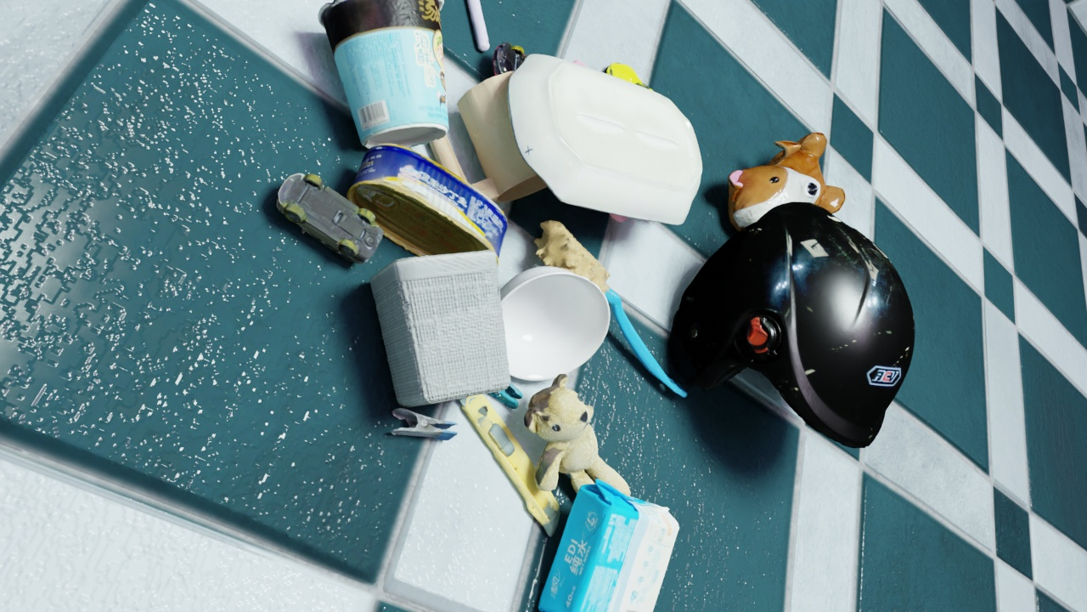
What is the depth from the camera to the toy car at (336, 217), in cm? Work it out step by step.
Edge pixels: (281, 184), (376, 249)
Real span parallel to the image plane ≈ 9.5 cm
Span in pixels = √((376 − 281)² + (249 − 184)²) = 115 px
Focal length ≈ 780 px
Distance from the camera = focal length × real span ÷ span in pixels = 780 × 9.5 ÷ 115 = 64.4 cm
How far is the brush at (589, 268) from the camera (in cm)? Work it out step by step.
Edge pixels: (536, 239), (687, 395)
Real span parallel to the image plane ≈ 22.6 cm
Span in pixels = √((687 − 536)² + (395 − 239)²) = 217 px
Distance from the camera = focal length × real span ÷ span in pixels = 780 × 22.6 ÷ 217 = 81.2 cm
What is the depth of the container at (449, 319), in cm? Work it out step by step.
Edge pixels: (431, 255), (452, 401)
Real span parallel to the image plane ≈ 12.2 cm
Span in pixels = √((452 − 431)² + (401 − 255)²) = 148 px
Distance from the camera = focal length × real span ÷ span in pixels = 780 × 12.2 ÷ 148 = 64.3 cm
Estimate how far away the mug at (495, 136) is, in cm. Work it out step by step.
Edge pixels: (474, 86), (509, 202)
Real span parallel to the image plane ≈ 11.9 cm
Span in pixels = √((509 − 474)² + (202 − 86)²) = 121 px
Distance from the camera = focal length × real span ÷ span in pixels = 780 × 11.9 ÷ 121 = 76.7 cm
